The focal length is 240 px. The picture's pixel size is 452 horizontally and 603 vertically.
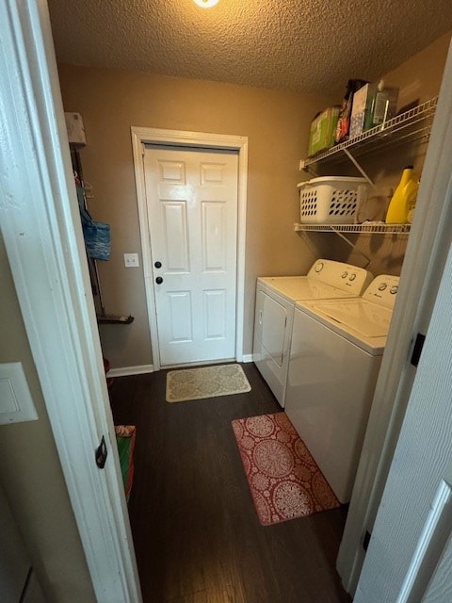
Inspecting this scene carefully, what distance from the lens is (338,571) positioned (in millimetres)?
1057

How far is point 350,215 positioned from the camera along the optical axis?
1947 millimetres

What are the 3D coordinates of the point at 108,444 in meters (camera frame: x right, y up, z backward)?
(-0.28, -0.34, -0.58)

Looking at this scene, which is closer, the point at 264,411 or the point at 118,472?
the point at 118,472

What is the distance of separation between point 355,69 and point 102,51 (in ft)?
5.88

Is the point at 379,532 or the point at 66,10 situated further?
the point at 66,10

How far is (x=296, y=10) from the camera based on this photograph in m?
1.32

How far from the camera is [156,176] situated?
2098mm

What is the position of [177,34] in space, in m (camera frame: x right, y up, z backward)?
(-0.30, 1.63, -1.49)

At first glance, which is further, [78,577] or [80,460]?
[78,577]

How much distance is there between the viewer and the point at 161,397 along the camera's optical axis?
7.07 ft

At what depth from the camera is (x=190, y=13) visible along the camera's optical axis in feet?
4.39

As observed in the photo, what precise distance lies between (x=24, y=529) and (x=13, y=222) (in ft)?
2.12

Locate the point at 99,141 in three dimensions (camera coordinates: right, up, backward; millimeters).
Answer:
(-997, 1256, -1918)

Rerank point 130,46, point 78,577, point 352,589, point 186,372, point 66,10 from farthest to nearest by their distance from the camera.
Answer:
point 186,372, point 130,46, point 66,10, point 352,589, point 78,577

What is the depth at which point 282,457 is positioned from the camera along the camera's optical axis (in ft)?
5.26

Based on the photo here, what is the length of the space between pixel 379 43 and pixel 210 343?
8.56 ft

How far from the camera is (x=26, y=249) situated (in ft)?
1.26

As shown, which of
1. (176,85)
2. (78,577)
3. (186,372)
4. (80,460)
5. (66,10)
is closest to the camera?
(80,460)

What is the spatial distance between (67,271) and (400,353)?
33.6 inches

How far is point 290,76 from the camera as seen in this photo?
6.20 ft

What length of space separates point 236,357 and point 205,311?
634 millimetres

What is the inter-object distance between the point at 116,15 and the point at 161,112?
61 cm
